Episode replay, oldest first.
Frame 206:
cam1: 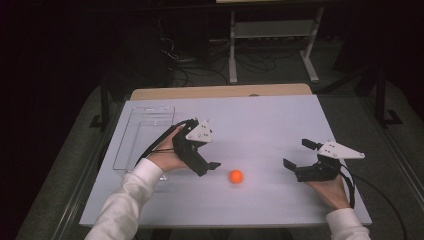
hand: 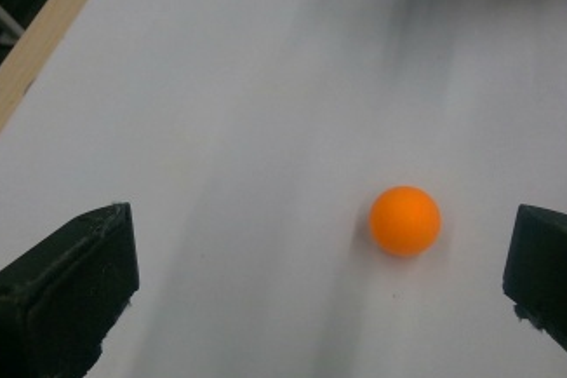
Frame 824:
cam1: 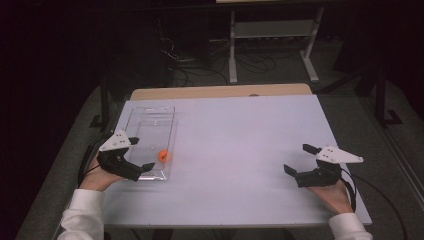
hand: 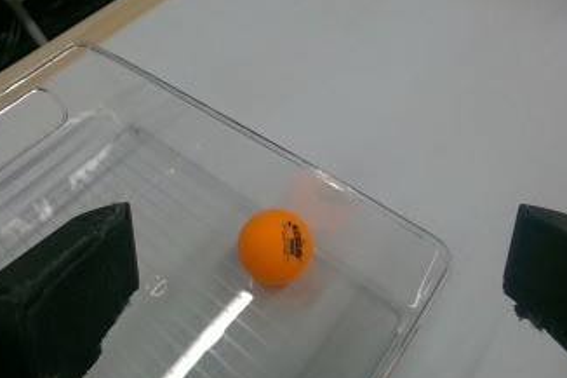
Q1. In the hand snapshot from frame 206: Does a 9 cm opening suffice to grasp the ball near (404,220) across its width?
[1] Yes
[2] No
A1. [1]

